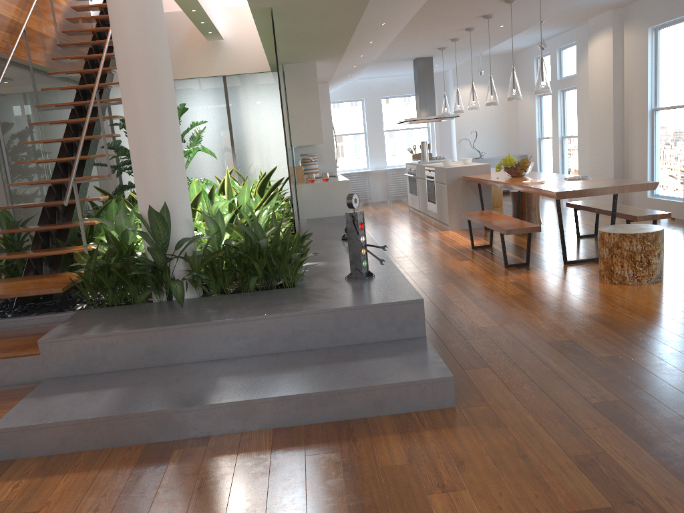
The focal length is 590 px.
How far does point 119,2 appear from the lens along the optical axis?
3.49 meters

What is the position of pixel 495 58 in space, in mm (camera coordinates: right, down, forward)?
(3059, -3935, 11769)

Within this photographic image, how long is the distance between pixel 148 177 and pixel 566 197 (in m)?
3.30

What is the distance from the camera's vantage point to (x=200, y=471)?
2.40 m

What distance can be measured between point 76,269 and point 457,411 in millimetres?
3213

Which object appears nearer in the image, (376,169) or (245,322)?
(245,322)

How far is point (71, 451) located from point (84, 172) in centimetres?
296

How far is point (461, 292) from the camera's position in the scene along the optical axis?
474 centimetres

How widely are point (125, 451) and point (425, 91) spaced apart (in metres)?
8.26

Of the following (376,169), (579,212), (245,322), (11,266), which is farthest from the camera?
(376,169)

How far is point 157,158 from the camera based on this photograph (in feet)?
12.0

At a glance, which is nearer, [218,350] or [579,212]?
[218,350]

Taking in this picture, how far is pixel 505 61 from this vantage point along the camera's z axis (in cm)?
1180

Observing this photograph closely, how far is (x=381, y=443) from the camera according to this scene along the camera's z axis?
8.17 feet

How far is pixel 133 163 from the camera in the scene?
12.2 ft

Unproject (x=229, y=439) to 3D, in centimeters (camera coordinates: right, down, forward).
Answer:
(-50, 82, 265)

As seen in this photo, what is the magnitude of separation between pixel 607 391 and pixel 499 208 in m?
7.14

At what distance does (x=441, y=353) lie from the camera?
3.47 meters

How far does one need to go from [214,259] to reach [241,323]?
2.56 ft

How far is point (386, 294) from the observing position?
343 cm

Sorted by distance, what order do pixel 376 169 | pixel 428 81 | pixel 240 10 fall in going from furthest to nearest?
1. pixel 376 169
2. pixel 428 81
3. pixel 240 10

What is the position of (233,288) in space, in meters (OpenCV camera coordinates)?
(-0.70, 0.21, 3.84)

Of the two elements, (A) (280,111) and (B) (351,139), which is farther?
(B) (351,139)
